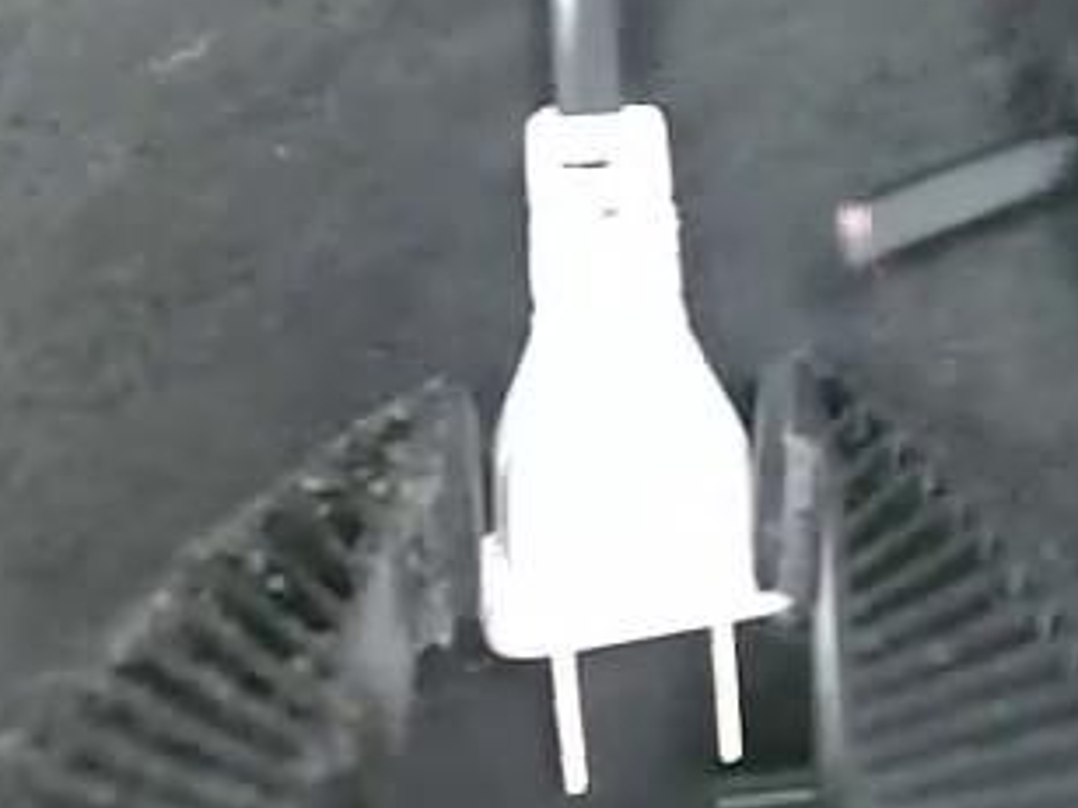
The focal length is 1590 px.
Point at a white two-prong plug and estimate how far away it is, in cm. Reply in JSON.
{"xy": [621, 540], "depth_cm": 11.2}
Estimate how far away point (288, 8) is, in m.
0.12
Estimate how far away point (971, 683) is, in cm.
9.3
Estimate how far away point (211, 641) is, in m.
0.10
